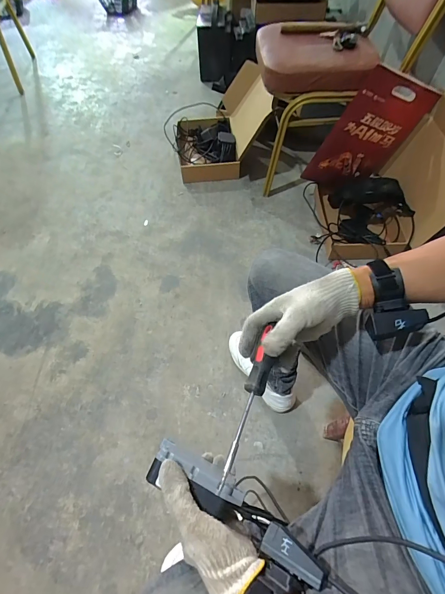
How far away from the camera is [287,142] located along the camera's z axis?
1237 mm

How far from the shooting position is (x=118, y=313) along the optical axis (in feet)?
3.42

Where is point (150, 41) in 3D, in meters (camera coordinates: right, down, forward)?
(-0.360, -1.280, 1.572)

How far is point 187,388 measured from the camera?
917mm

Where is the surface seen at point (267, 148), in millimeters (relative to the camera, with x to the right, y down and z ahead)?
(192, -635, 1345)

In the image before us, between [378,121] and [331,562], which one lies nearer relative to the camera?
[331,562]

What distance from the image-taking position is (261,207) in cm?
125.9

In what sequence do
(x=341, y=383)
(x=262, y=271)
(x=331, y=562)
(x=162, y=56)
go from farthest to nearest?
(x=162, y=56)
(x=262, y=271)
(x=341, y=383)
(x=331, y=562)

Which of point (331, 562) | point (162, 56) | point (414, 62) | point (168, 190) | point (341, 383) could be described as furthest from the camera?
point (162, 56)

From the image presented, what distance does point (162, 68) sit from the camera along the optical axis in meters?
1.50

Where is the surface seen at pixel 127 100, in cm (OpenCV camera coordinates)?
(-44.1, -90.9, 145.3)

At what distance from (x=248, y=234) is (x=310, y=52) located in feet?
1.90

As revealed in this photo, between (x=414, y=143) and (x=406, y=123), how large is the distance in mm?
82

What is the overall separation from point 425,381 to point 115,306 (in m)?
0.92

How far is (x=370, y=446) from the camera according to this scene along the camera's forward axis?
39.1 centimetres

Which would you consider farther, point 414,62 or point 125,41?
point 125,41

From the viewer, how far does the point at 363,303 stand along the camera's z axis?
418mm

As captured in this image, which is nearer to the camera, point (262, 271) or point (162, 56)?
point (262, 271)

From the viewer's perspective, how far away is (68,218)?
1235 mm

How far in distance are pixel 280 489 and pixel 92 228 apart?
1085 millimetres

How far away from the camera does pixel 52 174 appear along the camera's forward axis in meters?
1.33

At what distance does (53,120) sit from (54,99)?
6.31 inches

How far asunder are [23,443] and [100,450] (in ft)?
0.70
